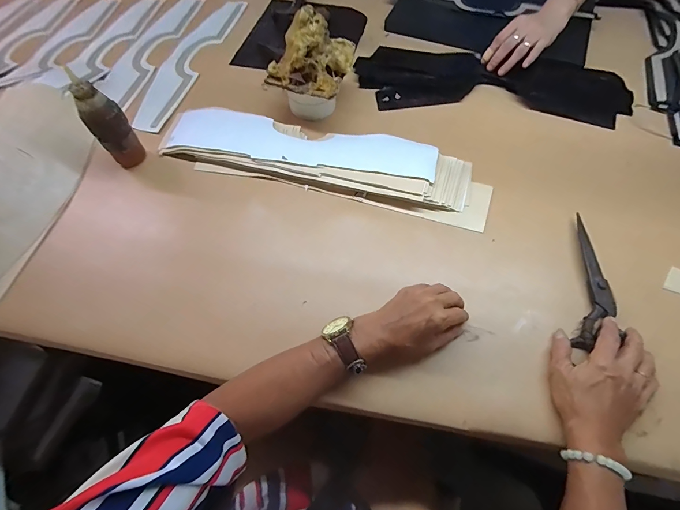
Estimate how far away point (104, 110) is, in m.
0.462
